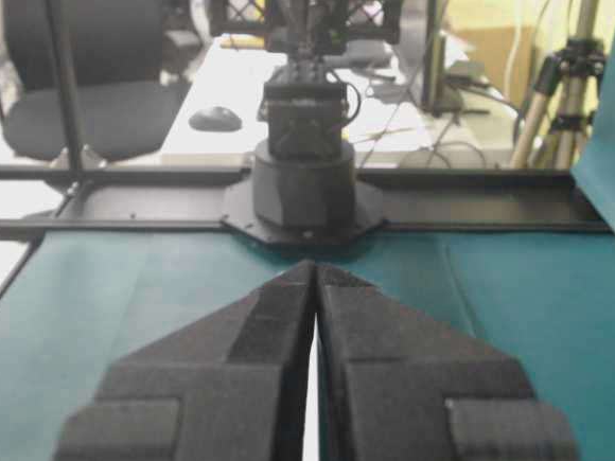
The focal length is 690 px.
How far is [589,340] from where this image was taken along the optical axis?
61.8 cm

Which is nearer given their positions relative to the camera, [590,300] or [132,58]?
[590,300]

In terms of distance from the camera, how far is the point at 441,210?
841mm

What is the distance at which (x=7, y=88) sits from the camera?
7.648 feet

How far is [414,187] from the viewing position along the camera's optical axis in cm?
89.9

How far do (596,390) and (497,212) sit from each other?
31.6 cm

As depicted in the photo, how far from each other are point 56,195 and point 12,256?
153 mm

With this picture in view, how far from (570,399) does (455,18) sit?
2.068m

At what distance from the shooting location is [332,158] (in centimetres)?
75.2

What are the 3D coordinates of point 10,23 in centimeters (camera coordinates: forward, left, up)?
(193.4, 82.8, 57.6)

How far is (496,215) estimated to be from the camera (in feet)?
2.720

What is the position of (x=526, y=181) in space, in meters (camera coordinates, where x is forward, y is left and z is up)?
(0.902, -0.286, 0.064)

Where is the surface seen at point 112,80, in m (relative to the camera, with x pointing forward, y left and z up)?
(2.052, 0.576, 0.445)

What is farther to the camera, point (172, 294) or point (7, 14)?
point (7, 14)

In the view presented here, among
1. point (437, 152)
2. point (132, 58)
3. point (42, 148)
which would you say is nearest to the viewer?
point (437, 152)

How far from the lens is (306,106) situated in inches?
28.67

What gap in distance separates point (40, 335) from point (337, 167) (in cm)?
34.1

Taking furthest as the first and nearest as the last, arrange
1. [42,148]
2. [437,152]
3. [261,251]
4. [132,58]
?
[132,58] > [42,148] > [437,152] > [261,251]

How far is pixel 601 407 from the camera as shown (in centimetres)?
54.3

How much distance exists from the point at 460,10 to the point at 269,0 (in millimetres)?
2049

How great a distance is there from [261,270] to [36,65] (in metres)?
1.564

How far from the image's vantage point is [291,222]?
29.89 inches

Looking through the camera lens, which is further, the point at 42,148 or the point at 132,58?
the point at 132,58
